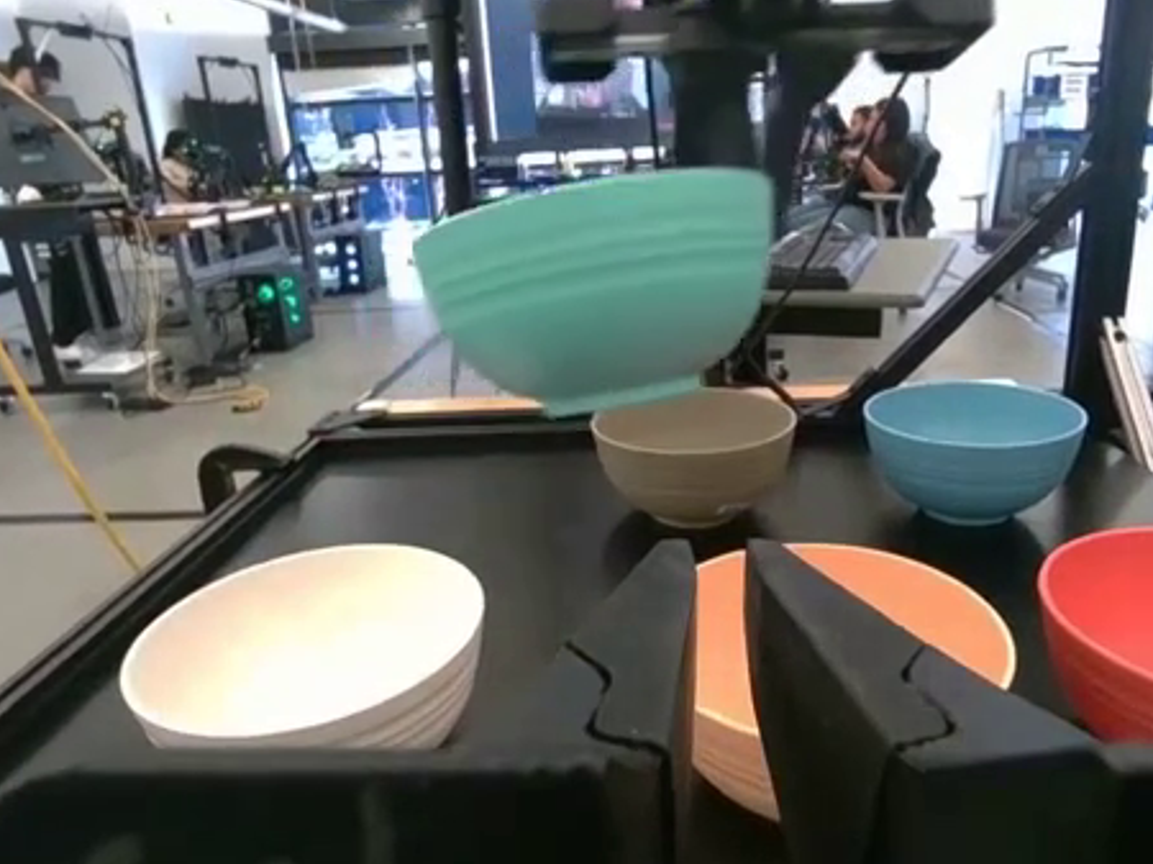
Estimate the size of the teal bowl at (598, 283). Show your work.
Real size ≈ 12.7 cm
Edges: (440, 325), (769, 260)
Size in the image = sqrt((769 - 440)^2 + (325 - 260)^2) = 335 px
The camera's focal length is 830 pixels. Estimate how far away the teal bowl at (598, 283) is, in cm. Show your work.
Distance = focal length * real size / size in the image = 830 * 12.7 / 335 = 31.5 cm
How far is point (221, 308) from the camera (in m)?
4.07
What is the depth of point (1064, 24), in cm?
410.7
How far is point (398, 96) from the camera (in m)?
4.89
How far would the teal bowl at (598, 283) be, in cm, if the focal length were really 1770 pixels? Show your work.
Distance = focal length * real size / size in the image = 1770 * 12.7 / 335 = 67.1 cm
